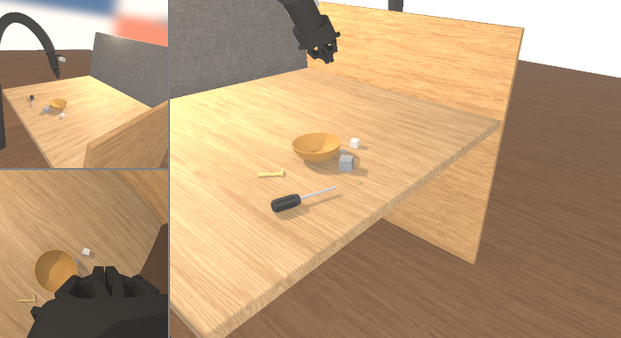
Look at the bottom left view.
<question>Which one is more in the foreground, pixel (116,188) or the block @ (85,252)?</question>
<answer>The block @ (85,252)</answer>
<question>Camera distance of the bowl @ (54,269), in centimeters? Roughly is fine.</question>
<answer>Approximately 32 centimeters</answer>
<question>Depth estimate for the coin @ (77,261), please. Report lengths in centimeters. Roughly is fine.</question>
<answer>Approximately 34 centimeters</answer>
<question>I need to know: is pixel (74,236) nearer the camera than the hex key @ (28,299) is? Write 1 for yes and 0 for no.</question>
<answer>0</answer>
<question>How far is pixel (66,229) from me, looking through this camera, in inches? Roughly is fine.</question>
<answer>Approximately 14 inches</answer>
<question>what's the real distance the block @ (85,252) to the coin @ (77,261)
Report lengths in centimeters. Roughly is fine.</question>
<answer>Approximately 4 centimeters</answer>
